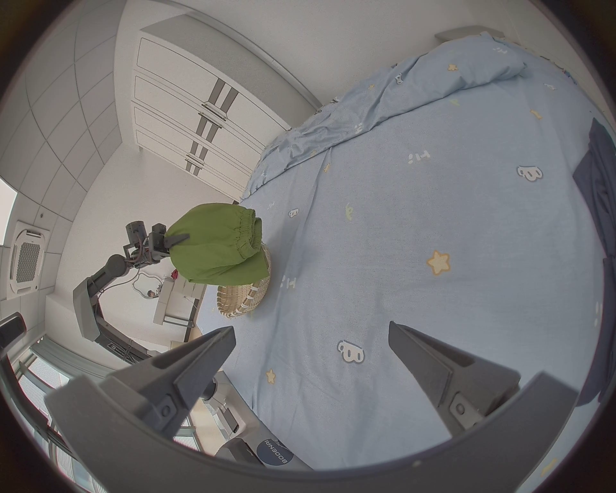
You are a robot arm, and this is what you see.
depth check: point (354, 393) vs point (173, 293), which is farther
Point (173, 293) lies farther out.
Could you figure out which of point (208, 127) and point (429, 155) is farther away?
Farther: point (208, 127)
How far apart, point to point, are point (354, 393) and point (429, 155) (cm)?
About 47.1 centimeters apart.
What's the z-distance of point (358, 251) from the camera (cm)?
32.3 centimeters or so.
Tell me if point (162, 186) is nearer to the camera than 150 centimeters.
no
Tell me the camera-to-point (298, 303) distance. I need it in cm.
37.8 centimeters or so.
